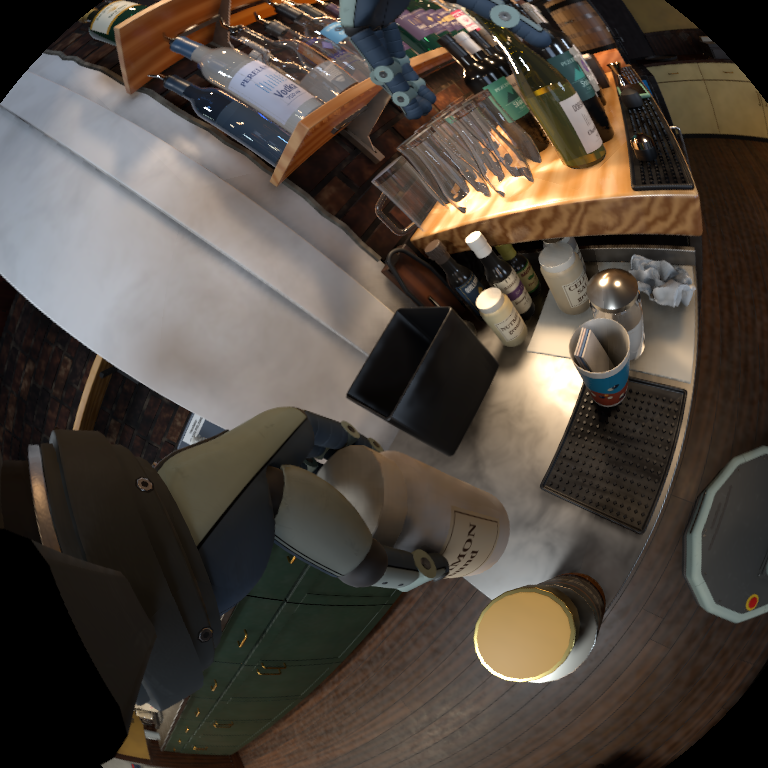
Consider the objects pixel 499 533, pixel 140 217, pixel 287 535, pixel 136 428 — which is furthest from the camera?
pixel 136 428

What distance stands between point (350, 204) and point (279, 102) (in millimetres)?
282

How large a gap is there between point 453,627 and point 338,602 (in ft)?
1.78

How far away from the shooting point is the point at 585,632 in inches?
4.94

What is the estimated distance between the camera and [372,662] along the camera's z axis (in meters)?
1.05

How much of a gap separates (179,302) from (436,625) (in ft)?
5.02

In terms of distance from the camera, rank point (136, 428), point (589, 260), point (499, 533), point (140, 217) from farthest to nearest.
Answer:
point (136, 428) > point (589, 260) > point (140, 217) > point (499, 533)

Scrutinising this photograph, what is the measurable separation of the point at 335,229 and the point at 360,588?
124.9 centimetres

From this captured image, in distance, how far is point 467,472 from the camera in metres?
0.45

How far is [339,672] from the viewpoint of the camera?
1105mm

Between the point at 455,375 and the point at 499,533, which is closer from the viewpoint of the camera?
the point at 499,533

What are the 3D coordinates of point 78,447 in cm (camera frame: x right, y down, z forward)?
(-5.4, 1.1, 2.9)

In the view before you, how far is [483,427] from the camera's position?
18.67 inches

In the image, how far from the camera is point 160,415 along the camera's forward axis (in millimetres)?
993

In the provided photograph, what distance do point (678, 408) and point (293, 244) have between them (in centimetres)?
64.7

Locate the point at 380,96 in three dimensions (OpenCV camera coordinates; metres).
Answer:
(-0.006, -0.506, 0.323)

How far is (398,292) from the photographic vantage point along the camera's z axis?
0.59m

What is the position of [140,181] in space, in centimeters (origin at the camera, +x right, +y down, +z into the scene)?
(-40.5, -33.6, 26.5)

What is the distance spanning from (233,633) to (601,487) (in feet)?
4.20

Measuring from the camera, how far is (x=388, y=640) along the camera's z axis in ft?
3.57

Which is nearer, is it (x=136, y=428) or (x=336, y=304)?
(x=336, y=304)

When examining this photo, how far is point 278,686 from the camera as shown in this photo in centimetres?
86.8

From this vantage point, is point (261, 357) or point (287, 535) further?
point (261, 357)
